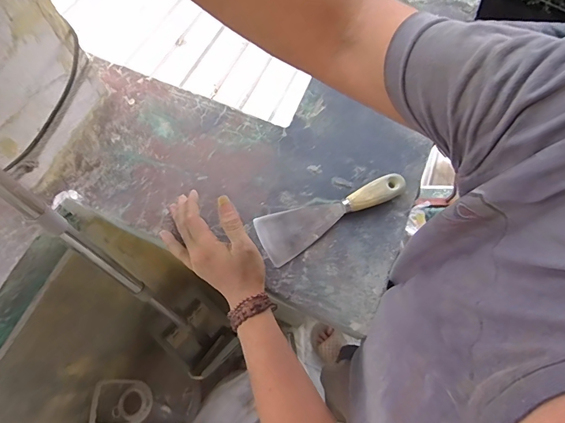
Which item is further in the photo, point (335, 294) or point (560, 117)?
point (335, 294)

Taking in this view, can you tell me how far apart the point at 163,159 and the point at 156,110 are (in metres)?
0.08

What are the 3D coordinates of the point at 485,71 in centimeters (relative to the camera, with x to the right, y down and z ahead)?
(11.8, -8.2, 21.9)

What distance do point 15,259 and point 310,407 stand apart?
1.279 feet

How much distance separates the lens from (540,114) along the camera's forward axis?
0.20 m

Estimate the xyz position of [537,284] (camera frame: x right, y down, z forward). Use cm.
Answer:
(14.6, 4.2, 21.5)

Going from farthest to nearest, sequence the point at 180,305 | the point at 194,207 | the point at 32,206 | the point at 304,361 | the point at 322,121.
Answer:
the point at 304,361 > the point at 180,305 > the point at 322,121 > the point at 194,207 > the point at 32,206

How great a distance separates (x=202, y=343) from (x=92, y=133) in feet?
2.20

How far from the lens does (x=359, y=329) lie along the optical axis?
44.6cm

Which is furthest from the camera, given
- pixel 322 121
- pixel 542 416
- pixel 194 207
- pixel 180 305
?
pixel 180 305

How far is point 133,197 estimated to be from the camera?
48.5cm

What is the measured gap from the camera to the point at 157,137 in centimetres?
51.7

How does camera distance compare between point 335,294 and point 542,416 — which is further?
point 335,294

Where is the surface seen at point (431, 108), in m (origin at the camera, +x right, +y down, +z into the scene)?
(0.097, -0.068, 0.245)

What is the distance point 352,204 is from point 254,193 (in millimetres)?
130

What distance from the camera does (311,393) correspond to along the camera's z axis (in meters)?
0.39

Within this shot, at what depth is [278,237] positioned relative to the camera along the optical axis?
0.47 m

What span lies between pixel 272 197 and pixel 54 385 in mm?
596

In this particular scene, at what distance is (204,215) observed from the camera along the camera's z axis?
0.48 metres

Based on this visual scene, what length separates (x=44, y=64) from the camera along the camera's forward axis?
0.43 metres

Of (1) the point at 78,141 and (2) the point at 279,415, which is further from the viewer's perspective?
(1) the point at 78,141

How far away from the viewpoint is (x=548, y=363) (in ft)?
0.63
